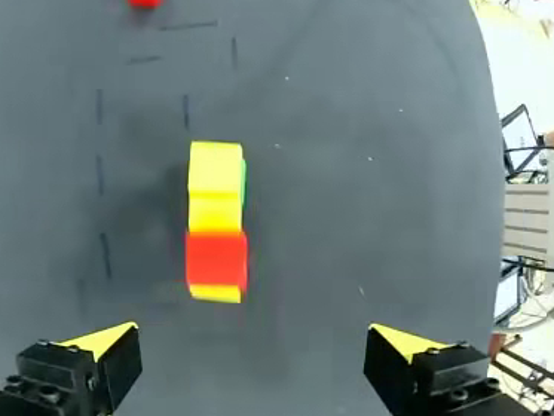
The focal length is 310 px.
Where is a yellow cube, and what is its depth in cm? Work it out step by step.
Pixel: (216, 164)
Opposite edges: (188, 170), (242, 173)
Apparent size = sqrt((242 - 188)^2 + (173 - 170)^2) = 54 px
Physical size ≈ 3.2 cm
Distance = focal length * physical size / apparent size = 310 * 3.2 / 54 = 18.4 cm
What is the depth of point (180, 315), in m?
0.275
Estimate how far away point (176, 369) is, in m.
0.277
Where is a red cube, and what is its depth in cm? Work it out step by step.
Pixel: (216, 256)
Opposite edges: (186, 262), (247, 262)
Apparent size = 247 - 186 = 61 px
Physical size ≈ 3.1 cm
Distance = focal length * physical size / apparent size = 310 * 3.1 / 61 = 15.8 cm
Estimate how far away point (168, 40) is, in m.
0.259
